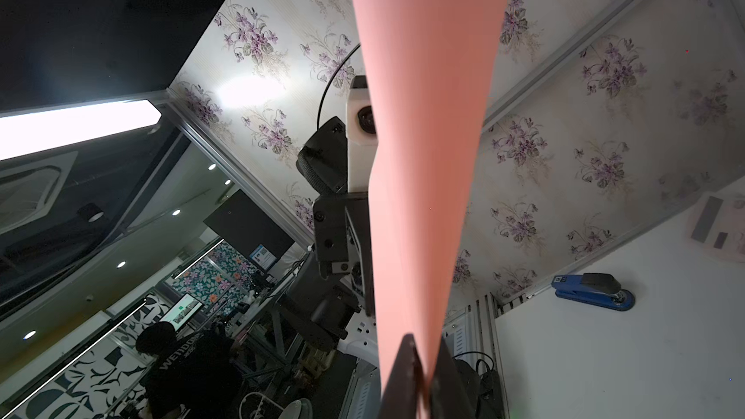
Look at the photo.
Operator: Reading the photo left to right like a line of English text, do you come to the blue stapler seen at (593, 289) after or before the photo's centre?
Robot: After.
Operator: Is the claim 'the blue stapler seen at (593, 289) is not on the left side of the photo' correct?
Robot: Yes.
